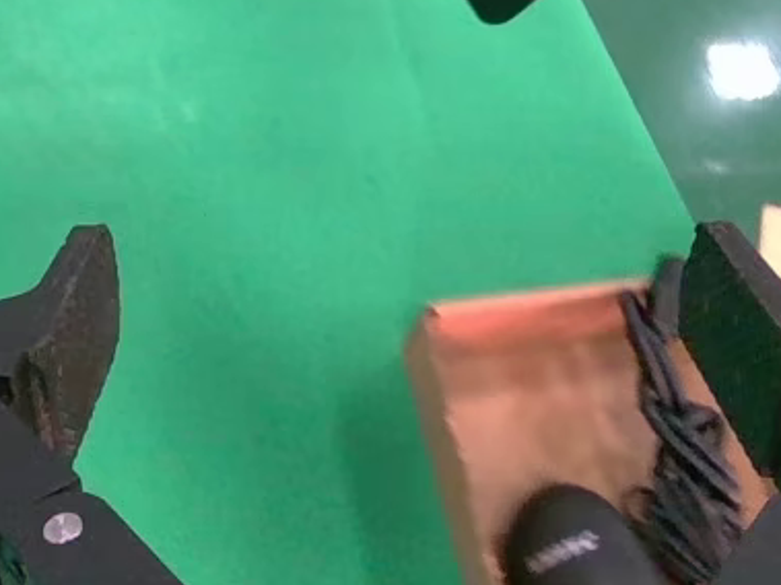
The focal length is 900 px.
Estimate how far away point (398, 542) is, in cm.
41.0
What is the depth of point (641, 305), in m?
0.438
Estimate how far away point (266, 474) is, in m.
0.418
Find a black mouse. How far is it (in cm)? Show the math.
Location: (582, 569)
Opposite edges: (503, 553), (652, 559)
Span in the image = sqrt((652 - 503)**2 + (559 - 553)**2) = 149 px
Real span ~ 6.2 cm
Distance = focal length * real span / span in the image = 900 * 6.2 / 149 = 37.4 cm
